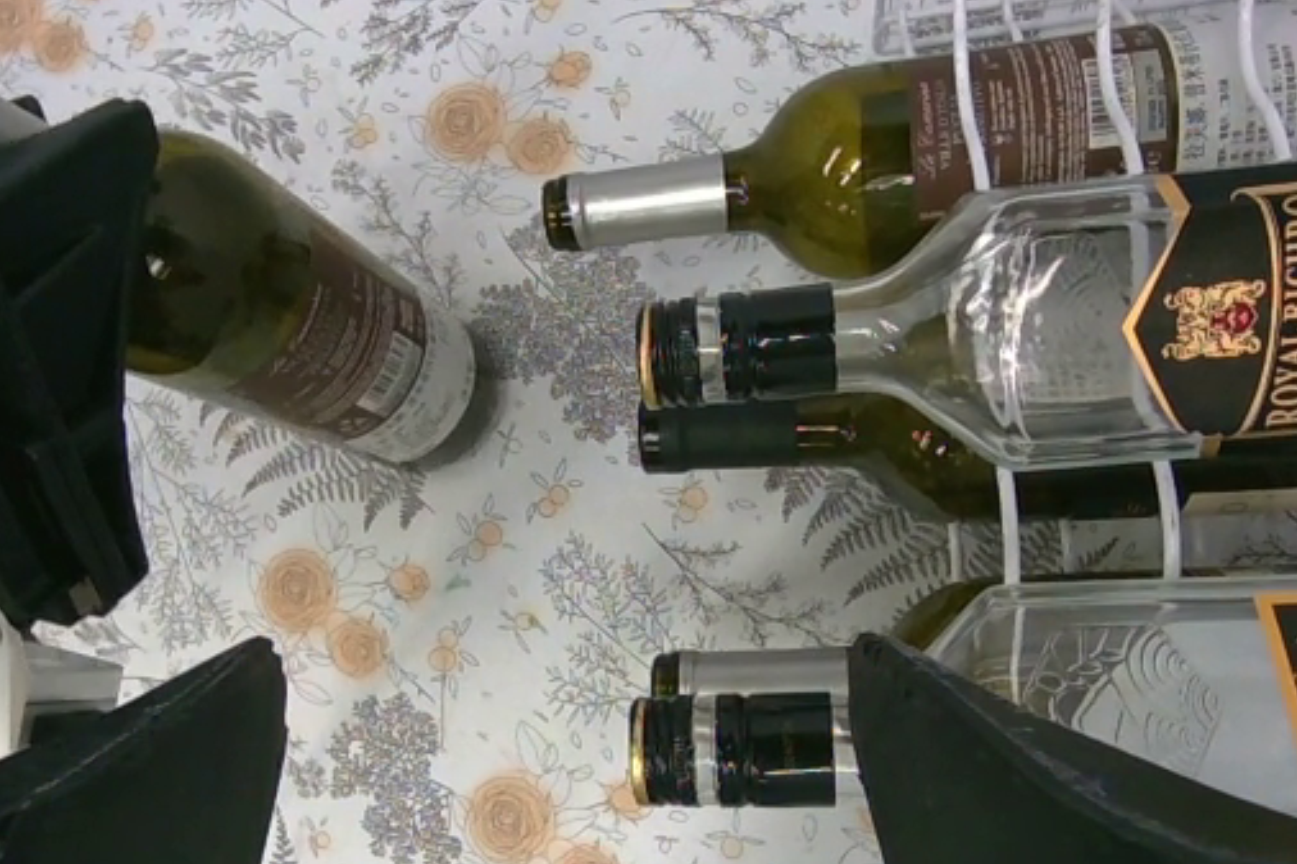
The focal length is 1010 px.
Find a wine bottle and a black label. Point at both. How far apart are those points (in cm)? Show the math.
Wine bottle: at (1123, 319), depth ~ 22.1 cm
Black label: at (1257, 324), depth ~ 21.7 cm
Offset in the image plane ~ 2.7 cm
Depth offset = 22.1 - 21.7 = 0.4 cm
Straight-line distance = sqrt(offset in the image plane**2 + depth offset**2) = sqrt(2.7**2 + 0.4**2) = 2.7 cm
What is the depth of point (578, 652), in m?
0.447
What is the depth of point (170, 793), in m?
0.106
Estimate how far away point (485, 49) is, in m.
0.482
